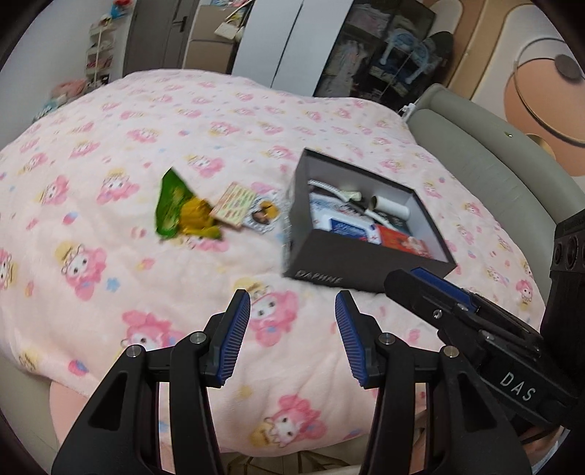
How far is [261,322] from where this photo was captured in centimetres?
27.0

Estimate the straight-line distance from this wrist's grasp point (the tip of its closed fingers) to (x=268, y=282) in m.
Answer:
0.19

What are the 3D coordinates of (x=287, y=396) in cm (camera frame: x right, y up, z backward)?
(-0.5, -18.7, -21.8)

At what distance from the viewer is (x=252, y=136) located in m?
0.60

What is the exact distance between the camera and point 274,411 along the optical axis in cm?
20.4

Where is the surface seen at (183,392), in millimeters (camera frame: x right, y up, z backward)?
(-31, -45, -49)

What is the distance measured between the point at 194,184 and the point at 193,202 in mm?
83

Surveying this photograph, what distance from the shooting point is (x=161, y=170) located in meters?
0.38

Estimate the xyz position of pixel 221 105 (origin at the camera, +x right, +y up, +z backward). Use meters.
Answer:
(-0.264, 0.501, -0.714)

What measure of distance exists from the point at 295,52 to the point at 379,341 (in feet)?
7.14

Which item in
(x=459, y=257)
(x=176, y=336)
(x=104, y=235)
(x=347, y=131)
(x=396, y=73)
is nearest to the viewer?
(x=176, y=336)

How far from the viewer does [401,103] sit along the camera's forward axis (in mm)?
1773

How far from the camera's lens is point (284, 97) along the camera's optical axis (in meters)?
0.92

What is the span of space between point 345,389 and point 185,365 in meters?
0.25

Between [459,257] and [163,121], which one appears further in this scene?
[163,121]

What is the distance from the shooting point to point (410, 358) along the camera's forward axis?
62mm

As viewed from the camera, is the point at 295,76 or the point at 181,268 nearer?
the point at 181,268

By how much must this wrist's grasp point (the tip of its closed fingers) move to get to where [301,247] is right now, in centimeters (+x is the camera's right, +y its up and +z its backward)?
(1.3, 2.3, -16.4)

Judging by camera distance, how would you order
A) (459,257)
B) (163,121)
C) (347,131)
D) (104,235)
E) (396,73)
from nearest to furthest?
(104,235), (459,257), (163,121), (347,131), (396,73)

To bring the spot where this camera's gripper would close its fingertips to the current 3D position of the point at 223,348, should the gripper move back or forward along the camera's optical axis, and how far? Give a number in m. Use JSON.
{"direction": "back", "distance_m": 0.059}

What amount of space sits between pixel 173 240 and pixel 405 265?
0.36 meters

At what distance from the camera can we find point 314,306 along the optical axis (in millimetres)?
309

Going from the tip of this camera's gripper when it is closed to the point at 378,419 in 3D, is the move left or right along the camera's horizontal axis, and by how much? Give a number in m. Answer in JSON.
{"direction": "right", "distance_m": 0.024}

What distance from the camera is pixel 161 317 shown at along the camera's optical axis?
0.22 meters

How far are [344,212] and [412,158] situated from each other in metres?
0.59

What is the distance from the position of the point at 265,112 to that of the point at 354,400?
0.91 meters

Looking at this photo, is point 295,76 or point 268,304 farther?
point 295,76
